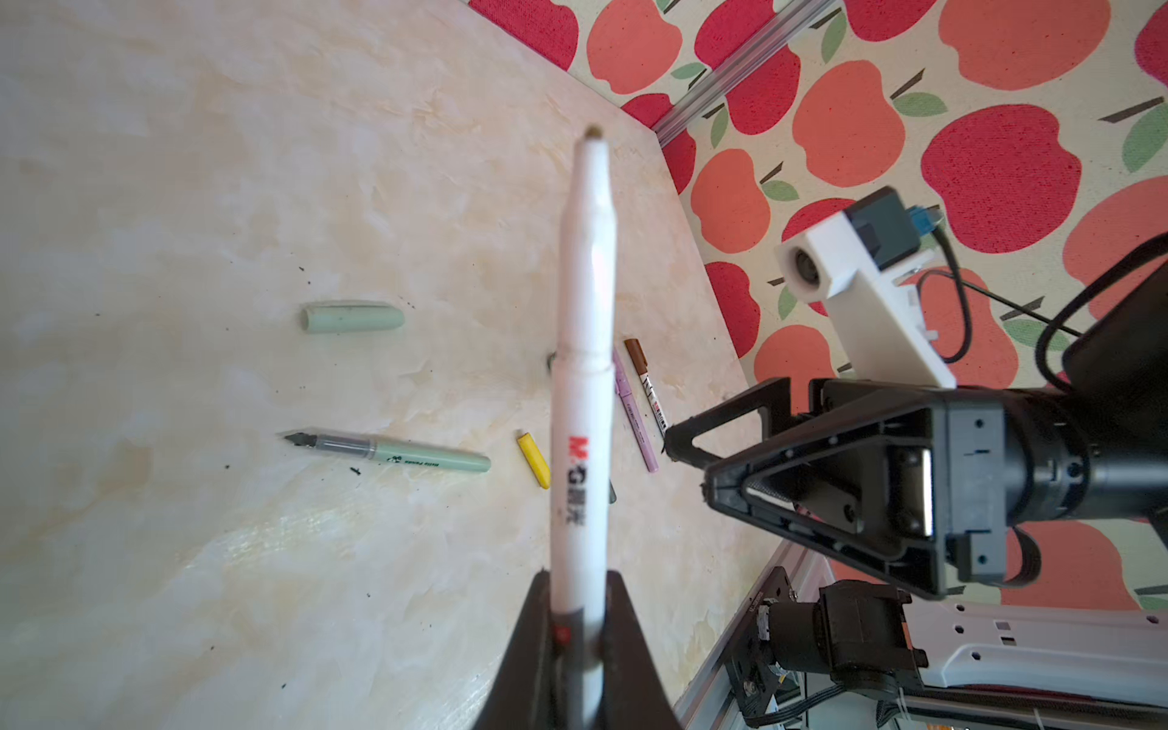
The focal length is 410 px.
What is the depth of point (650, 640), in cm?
35.2
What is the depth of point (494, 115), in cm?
44.3
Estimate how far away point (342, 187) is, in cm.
28.7
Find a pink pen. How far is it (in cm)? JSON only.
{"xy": [626, 389], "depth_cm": 43.9}
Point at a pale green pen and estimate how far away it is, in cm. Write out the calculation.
Position in the image: (395, 452)
Edges: (288, 441), (489, 461)
Size in pixels = sqrt((489 - 288)**2 + (461 - 441)**2) = 202 px
Real size ~ 11.7 cm
Depth = focal length * real size / size in pixels = 410 * 11.7 / 202 = 23.7 cm
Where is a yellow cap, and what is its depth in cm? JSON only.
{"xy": [529, 447], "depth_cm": 32.0}
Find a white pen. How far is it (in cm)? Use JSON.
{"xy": [581, 368], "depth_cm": 6.3}
